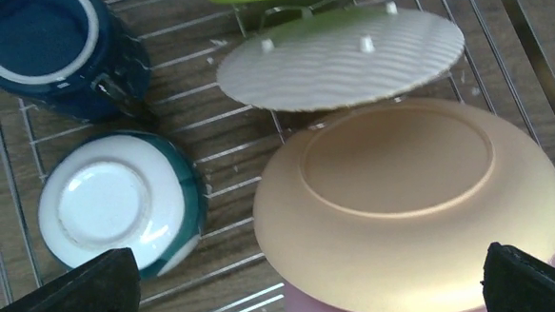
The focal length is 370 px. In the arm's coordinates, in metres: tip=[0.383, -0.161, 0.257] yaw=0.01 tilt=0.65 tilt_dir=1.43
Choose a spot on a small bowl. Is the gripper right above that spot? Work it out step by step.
Small bowl: pixel (126, 191)
Where the gripper would land: (288, 238)
Gap right in the picture ≈ -0.104 m
Gap up in the picture ≈ 0.028 m
Picture right, in the arm's axes = (cos(yaw), sin(yaw)) = (cos(0.01), sin(0.01)) = (1.000, 0.010)
Picture up, in the arm's axes = (-sin(yaw), cos(yaw)) = (-0.010, 1.000)
Move = gap right × picture right + gap up × picture up = -0.104 × (1.000, 0.010) + 0.028 × (-0.010, 1.000) = (-0.104, 0.027) m
Target = tip + move = (0.383, -0.161) + (-0.104, 0.027) = (0.279, -0.134) m
Distance to move = √((-0.104)² + 0.027²) = 0.107 m
Lined up (within 0.02 m)? 0.107 ≥ 0.02, so no
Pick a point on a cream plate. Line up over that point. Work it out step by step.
Cream plate: pixel (382, 205)
Where the gripper would land: (288, 238)
Gap right in the picture ≈ 0.050 m
Gap up in the picture ≈ 0.017 m
Picture right, in the arm's axes = (cos(yaw), sin(yaw)) = (cos(0.01), sin(0.01)) = (1.000, 0.010)
Picture up, in the arm's axes = (-sin(yaw), cos(yaw)) = (-0.010, 1.000)
Move = gap right × picture right + gap up × picture up = 0.050 × (1.000, 0.010) + 0.017 × (-0.010, 1.000) = (0.050, 0.018) m
Target = tip + move = (0.383, -0.161) + (0.050, 0.018) = (0.433, -0.143) m
Distance to move = √(0.050² + 0.018²) = 0.053 m
Lined up before the move (within 0.02 m)? 0.053 ≥ 0.02, so no
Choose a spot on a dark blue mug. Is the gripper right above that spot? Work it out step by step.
Dark blue mug: pixel (70, 58)
Where the gripper would land: (288, 238)
Gap right in the picture ≈ -0.136 m
Gap up in the picture ≈ 0.109 m
Picture right, in the arm's axes = (cos(yaw), sin(yaw)) = (cos(0.01), sin(0.01)) = (1.000, 0.010)
Picture up, in the arm's axes = (-sin(yaw), cos(yaw)) = (-0.010, 1.000)
Move = gap right × picture right + gap up × picture up = -0.136 × (1.000, 0.010) + 0.109 × (-0.010, 1.000) = (-0.137, 0.108) m
Target = tip + move = (0.383, -0.161) + (-0.137, 0.108) = (0.246, -0.053) m
Distance to move = √((-0.137)² + 0.108²) = 0.174 m
Lined up (within 0.02 m)? 0.174 ≥ 0.02, so no
